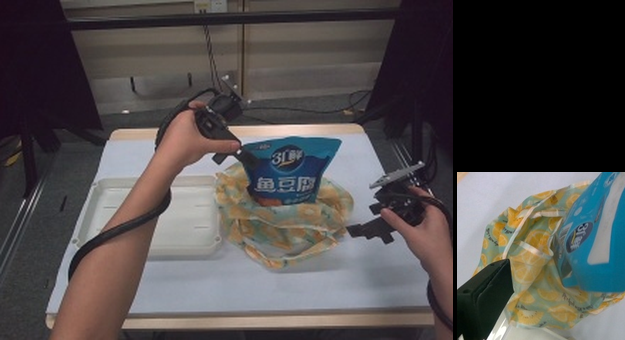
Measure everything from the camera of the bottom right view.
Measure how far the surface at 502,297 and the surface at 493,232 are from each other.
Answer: It comes to 9.2 inches.
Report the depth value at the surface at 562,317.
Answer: 8.5 inches, roughly.
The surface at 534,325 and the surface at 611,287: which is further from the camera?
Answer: That's the surface at 534,325.
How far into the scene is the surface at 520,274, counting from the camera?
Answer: 7.4 inches from the camera.
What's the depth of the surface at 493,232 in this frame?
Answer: The depth is 11.8 inches.
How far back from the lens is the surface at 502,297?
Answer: I'd estimate 3.4 inches.
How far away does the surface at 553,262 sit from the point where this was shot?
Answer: Looks like 8.1 inches.
